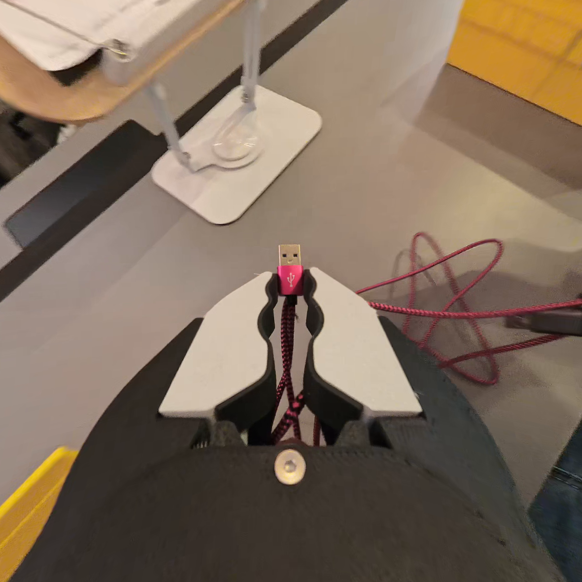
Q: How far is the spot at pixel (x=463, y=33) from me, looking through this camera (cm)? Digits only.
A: 33.3
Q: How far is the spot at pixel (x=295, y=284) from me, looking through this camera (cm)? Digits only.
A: 13.4
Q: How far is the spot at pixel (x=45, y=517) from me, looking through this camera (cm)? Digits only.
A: 19.7
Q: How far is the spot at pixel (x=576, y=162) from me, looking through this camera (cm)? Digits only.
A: 30.0
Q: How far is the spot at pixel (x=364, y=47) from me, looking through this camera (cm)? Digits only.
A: 40.7
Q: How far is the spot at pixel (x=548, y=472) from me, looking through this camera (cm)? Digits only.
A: 21.3
